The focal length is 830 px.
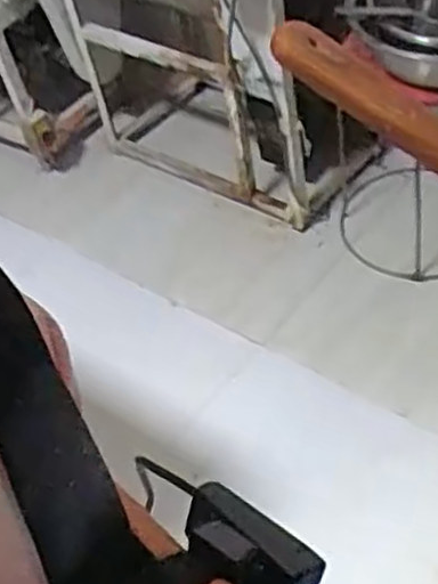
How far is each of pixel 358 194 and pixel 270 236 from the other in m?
0.241

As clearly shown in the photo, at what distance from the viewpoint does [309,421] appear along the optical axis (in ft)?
5.071

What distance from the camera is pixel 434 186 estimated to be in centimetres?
168.9

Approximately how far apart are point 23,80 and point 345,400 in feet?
3.959

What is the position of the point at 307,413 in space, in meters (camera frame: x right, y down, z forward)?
(0.166, 0.228, 1.553)

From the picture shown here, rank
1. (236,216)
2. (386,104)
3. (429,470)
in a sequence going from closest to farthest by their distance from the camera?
(386,104)
(429,470)
(236,216)

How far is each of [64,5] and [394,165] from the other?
824mm

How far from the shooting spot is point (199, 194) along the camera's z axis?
2060 millimetres

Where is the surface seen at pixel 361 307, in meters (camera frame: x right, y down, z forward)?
(0.325, 0.035, 1.887)

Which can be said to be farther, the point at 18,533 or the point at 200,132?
the point at 200,132

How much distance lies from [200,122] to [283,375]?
33.44 inches

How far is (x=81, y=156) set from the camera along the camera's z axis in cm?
220.9

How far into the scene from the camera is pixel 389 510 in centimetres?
144.2

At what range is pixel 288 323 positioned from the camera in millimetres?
2059

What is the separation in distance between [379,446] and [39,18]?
4.185 ft

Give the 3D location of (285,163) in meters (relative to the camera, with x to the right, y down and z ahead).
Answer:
(0.150, -0.287, 1.854)

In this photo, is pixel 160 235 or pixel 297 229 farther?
pixel 160 235

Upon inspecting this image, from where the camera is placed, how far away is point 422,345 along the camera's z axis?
5.926 feet

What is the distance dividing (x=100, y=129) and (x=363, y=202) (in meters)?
0.729

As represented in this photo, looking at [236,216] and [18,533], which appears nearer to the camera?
[18,533]

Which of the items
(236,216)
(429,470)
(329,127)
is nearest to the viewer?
(429,470)

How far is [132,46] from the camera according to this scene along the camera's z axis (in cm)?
186.4

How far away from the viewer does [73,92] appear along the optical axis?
215.6cm
